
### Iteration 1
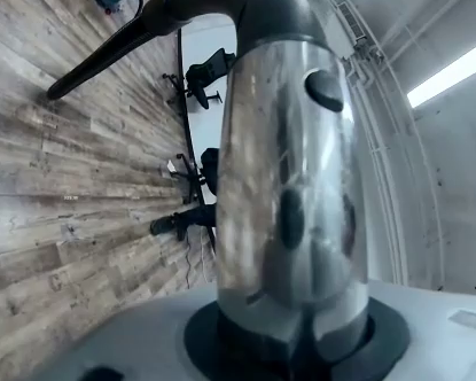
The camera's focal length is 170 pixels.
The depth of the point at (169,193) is 6.1 ft.
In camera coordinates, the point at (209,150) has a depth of 7.1 ft.
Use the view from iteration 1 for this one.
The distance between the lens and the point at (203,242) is 8.0 ft.

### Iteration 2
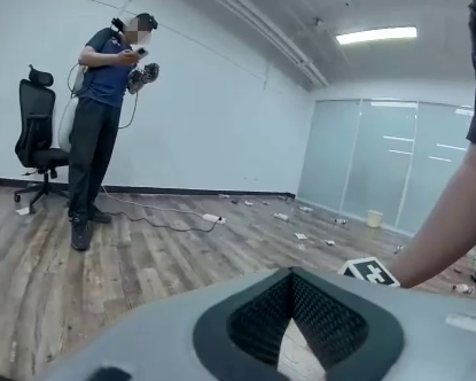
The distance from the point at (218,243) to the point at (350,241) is 4.5 ft.

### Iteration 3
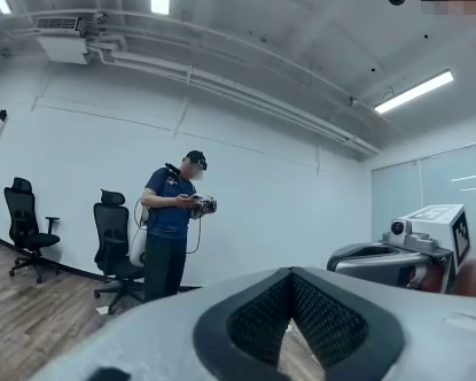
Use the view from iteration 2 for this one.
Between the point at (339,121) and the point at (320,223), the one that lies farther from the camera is the point at (339,121).
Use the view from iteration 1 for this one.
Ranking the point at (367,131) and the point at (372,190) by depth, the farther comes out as the point at (372,190).
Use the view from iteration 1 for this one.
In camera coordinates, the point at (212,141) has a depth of 8.9 ft.
